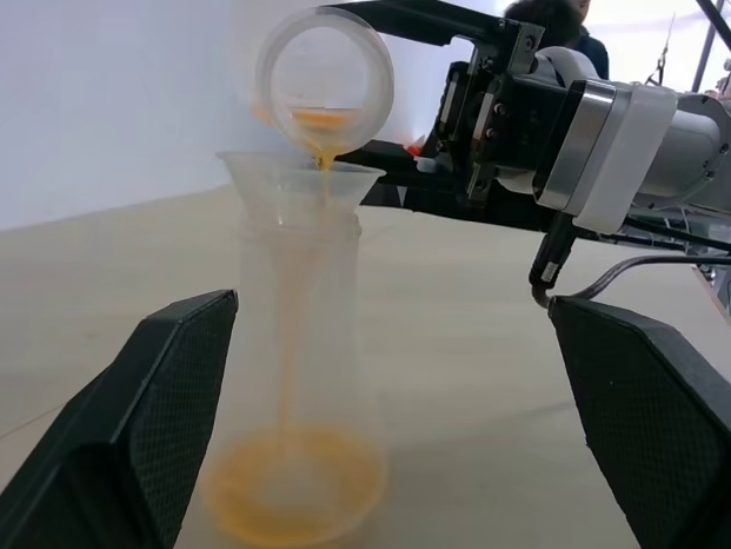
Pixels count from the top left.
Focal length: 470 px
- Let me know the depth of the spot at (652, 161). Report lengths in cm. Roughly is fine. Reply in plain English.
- The camera is separated from the spot at (652, 161) by 18 centimetres.
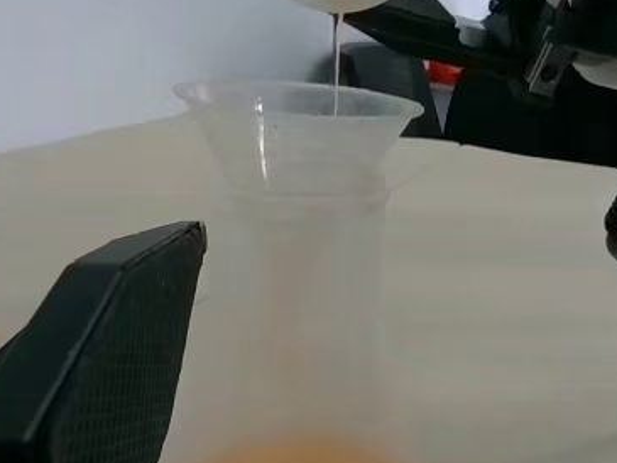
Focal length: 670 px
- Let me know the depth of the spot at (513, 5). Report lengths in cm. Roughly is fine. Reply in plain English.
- The camera is separated from the spot at (513, 5) by 18 centimetres.
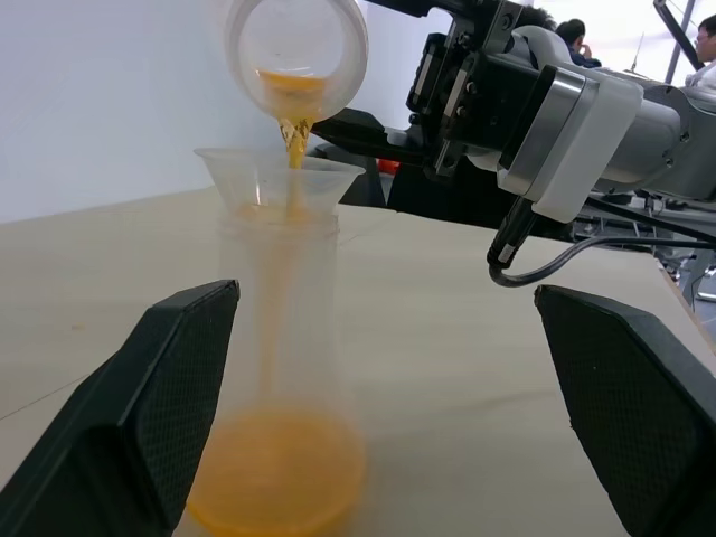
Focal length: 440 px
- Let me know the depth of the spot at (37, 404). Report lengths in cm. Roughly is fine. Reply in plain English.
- The camera is separated from the spot at (37, 404) by 25 centimetres.
